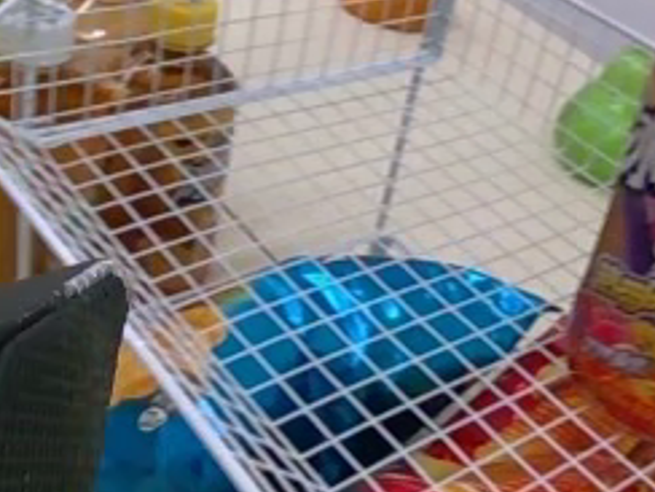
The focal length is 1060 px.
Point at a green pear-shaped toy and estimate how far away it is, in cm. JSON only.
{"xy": [594, 130], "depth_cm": 67.3}
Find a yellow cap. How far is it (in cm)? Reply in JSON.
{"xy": [186, 14], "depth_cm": 42.7}
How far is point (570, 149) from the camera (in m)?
0.695
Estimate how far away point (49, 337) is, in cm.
8.1
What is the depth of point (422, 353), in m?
0.385
